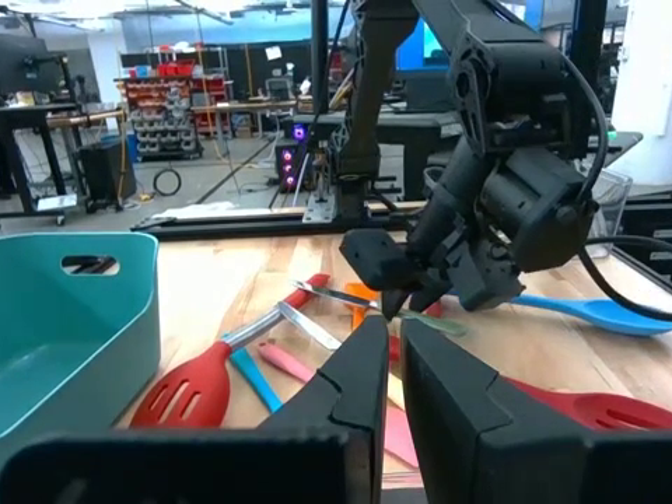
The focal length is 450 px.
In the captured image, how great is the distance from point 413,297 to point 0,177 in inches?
169.91

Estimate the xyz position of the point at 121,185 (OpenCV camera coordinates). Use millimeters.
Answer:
(-1733, -537, 3710)

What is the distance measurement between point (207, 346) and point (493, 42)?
384mm

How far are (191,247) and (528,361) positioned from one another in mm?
547

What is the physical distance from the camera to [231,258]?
2.288 ft

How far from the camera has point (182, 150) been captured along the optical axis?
4830 mm

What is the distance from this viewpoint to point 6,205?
375.7cm

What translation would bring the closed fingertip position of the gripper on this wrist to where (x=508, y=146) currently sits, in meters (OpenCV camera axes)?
(0.110, -0.095, 0.211)

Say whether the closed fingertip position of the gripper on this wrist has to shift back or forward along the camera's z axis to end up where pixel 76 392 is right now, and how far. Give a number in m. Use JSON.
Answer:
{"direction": "forward", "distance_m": 0.189}

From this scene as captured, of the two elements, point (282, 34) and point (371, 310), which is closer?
point (371, 310)

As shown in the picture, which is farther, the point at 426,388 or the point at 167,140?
the point at 167,140

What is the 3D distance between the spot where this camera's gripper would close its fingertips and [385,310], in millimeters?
352

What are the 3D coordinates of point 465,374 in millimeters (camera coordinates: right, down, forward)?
(21, 20, 74)

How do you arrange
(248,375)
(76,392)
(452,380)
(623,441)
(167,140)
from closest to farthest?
(623,441) < (452,380) < (76,392) < (248,375) < (167,140)

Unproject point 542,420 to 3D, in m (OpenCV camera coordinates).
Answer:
(0.028, 0.022, 0.059)

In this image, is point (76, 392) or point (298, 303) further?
point (298, 303)

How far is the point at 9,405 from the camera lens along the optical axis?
0.403 meters

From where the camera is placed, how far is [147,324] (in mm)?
384

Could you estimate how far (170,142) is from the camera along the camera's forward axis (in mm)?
4779

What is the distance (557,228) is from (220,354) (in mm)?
294

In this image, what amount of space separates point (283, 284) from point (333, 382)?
53.9 centimetres

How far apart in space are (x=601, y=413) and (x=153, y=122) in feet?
16.536

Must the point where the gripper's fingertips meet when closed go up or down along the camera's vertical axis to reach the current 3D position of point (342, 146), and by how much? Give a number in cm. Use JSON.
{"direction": "up", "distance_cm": 17.9}

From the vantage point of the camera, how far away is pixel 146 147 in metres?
4.762

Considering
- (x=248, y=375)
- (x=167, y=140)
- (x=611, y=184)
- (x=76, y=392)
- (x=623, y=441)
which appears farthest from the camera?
(x=167, y=140)

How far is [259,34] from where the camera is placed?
4832 mm

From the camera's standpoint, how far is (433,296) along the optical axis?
17.15 inches
